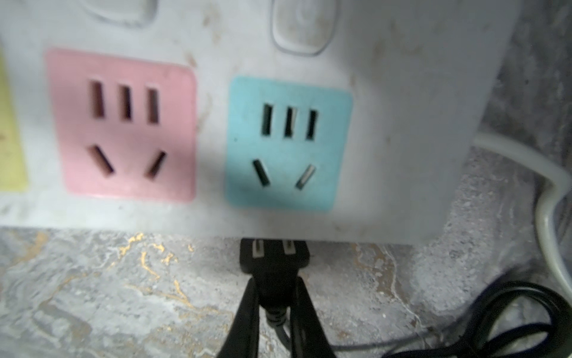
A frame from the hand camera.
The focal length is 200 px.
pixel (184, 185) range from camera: 6.1 cm.
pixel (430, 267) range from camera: 11.8 cm.
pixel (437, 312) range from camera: 12.9 cm.
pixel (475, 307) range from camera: 13.0 cm.
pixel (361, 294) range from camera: 11.7 cm.
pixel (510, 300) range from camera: 12.3 cm.
